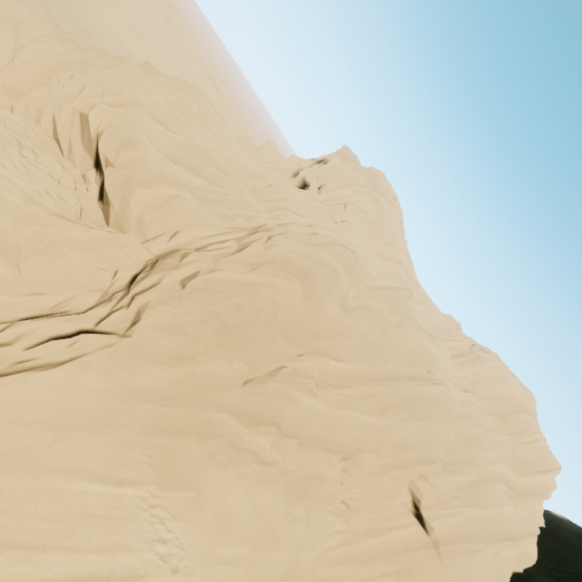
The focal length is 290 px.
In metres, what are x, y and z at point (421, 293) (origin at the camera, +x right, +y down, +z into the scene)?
(9.55, 0.17, 21.30)

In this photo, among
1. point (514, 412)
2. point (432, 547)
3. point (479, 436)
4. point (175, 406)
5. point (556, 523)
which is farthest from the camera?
point (556, 523)

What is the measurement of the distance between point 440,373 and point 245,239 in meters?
10.8

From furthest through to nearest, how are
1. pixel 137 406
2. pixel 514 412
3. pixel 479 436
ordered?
pixel 514 412 → pixel 479 436 → pixel 137 406

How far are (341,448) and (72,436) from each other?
8463 mm

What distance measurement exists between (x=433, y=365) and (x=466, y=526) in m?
6.89

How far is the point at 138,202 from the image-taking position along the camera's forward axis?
38.6ft

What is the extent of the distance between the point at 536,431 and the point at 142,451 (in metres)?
19.0

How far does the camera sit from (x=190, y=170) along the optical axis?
40.9 ft

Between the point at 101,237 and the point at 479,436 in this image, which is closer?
the point at 101,237

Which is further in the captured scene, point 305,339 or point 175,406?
point 305,339

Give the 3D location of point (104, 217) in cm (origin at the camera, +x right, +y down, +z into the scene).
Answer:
(-881, -345, 1372)

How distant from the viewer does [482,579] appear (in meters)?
12.4

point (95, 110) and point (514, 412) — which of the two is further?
point (514, 412)

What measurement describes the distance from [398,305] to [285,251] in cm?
602

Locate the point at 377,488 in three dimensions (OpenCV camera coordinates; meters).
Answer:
(3.91, 8.90, 13.10)

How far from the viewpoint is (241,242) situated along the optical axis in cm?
1023

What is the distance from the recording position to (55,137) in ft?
45.7

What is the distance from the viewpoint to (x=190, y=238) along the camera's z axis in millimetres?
11297

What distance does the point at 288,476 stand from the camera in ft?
31.4

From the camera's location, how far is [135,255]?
10945 millimetres

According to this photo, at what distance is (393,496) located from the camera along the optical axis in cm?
1349

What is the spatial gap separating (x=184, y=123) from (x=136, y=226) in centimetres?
544
